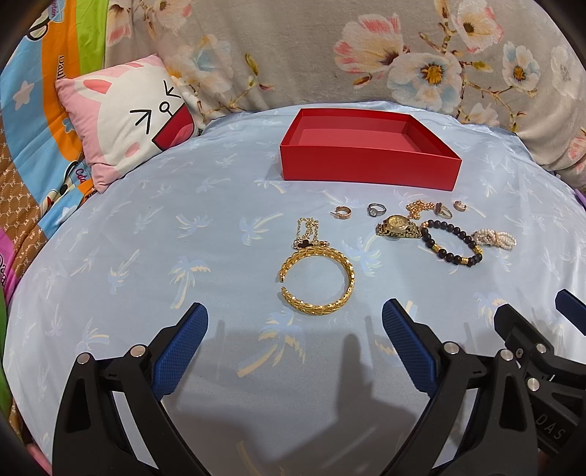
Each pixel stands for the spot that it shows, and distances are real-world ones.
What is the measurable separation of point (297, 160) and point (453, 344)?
0.817ft

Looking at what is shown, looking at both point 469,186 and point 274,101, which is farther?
point 274,101

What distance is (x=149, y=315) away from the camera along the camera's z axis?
0.15 m

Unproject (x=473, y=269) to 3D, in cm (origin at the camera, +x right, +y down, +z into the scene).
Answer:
(16.4, 2.9, 15.5)

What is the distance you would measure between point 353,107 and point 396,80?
149mm

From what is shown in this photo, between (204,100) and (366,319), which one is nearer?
(366,319)

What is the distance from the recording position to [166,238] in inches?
8.57

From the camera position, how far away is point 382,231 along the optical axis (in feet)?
0.65

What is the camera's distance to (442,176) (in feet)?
0.79

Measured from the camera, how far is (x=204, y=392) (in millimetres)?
107

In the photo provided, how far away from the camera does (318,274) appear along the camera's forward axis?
6.75 inches

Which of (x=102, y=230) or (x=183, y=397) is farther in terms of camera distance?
(x=102, y=230)

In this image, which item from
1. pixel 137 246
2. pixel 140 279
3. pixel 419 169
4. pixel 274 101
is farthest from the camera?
pixel 274 101

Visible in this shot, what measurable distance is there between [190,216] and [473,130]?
66.8cm

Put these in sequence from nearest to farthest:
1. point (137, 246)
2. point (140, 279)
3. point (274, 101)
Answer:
point (140, 279) → point (137, 246) → point (274, 101)

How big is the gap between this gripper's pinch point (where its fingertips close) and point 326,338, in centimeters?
3.7

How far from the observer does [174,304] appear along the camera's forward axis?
6.16 inches

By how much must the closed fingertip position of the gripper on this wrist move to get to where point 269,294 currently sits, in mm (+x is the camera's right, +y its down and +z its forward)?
(-17, 7, 31)

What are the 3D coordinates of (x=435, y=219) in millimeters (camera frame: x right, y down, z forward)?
(156, -20, 212)

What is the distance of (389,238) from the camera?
19.5cm

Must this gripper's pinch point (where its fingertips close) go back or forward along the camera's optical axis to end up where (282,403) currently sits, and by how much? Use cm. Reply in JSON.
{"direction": "back", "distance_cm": 2.7}

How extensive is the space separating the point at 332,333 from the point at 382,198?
0.562 feet

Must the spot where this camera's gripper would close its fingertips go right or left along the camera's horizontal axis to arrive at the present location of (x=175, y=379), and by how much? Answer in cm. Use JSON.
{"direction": "left", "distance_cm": 4.7}

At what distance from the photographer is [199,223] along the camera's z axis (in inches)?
9.17

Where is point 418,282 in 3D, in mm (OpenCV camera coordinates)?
(99, 35, 156)

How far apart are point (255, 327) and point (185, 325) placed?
0.06m

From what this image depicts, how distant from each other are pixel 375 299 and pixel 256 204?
0.16 m
